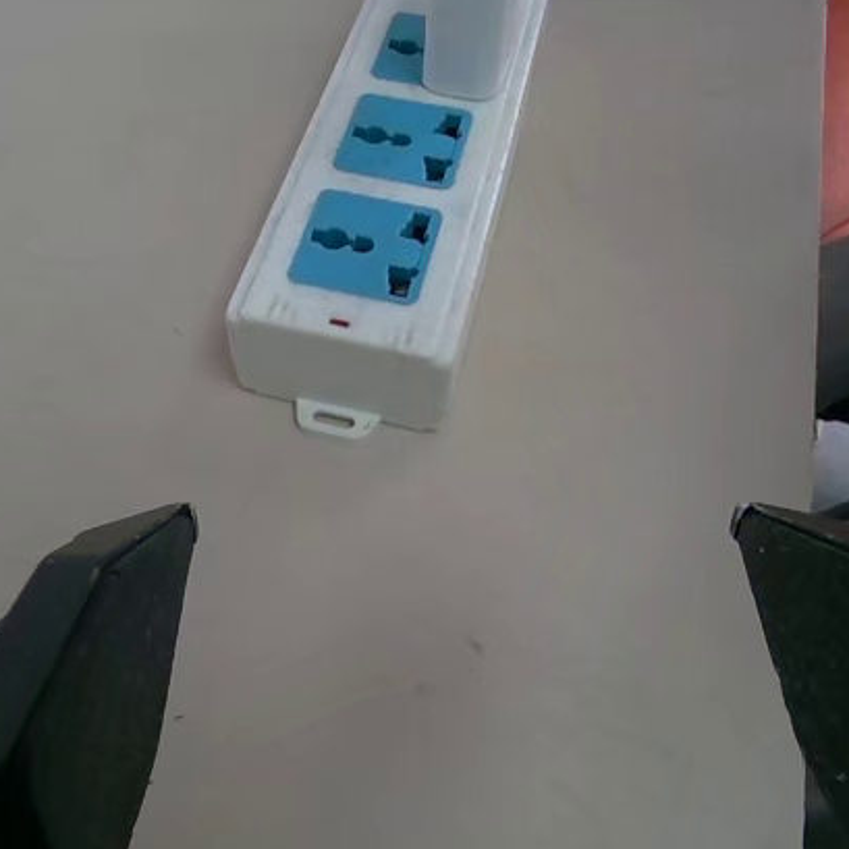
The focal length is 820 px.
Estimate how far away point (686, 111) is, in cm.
26.9
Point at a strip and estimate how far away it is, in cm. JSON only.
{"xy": [380, 198], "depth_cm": 20.5}
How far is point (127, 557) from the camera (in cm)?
8.0
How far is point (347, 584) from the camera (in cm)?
18.8
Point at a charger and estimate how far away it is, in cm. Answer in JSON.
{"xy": [474, 32], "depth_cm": 21.1}
